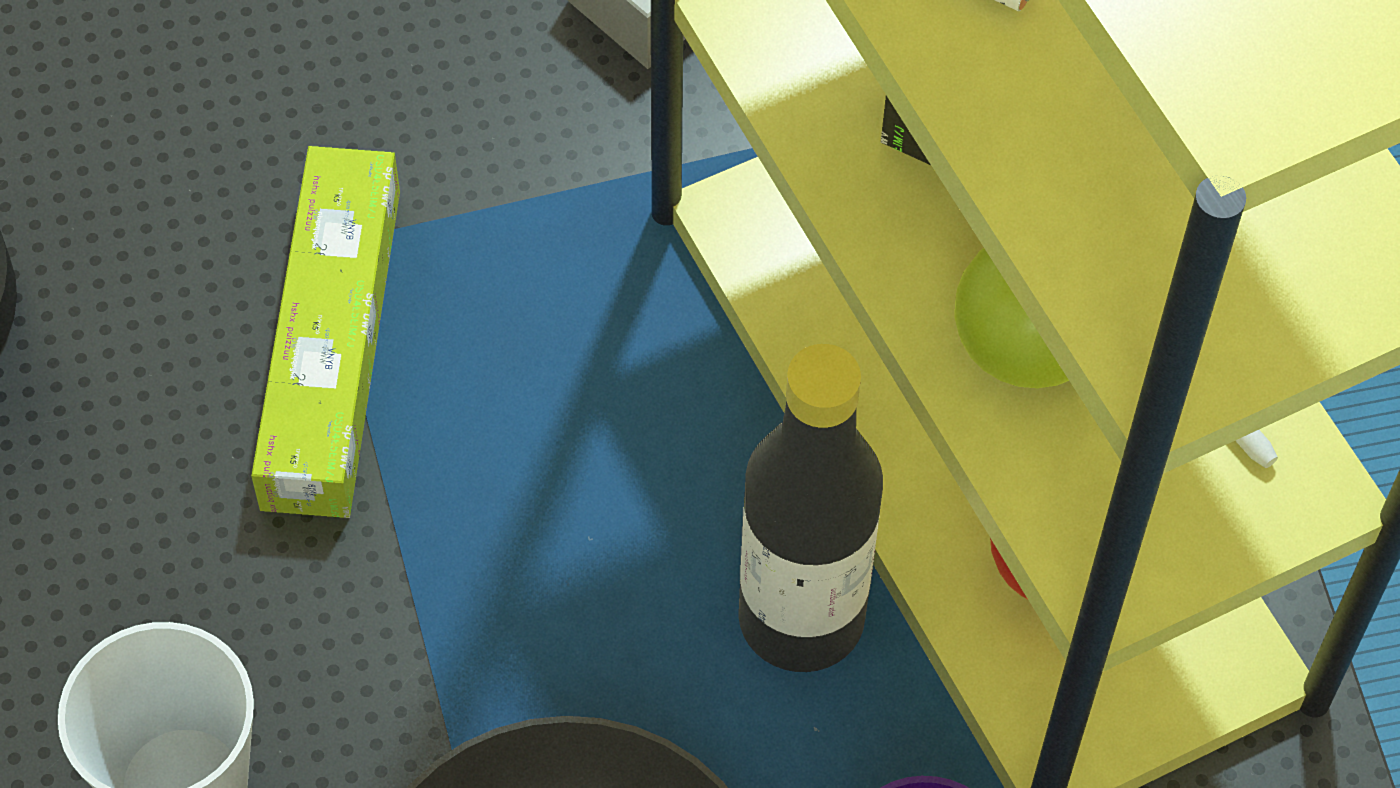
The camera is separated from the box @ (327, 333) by 1.5 meters.
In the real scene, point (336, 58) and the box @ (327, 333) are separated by 0.2 meters, point to point.
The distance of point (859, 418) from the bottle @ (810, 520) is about 0.2 meters.
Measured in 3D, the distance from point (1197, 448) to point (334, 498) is 0.5 meters.
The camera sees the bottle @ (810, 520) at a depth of 1.3 meters.
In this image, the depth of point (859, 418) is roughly 1.5 meters.
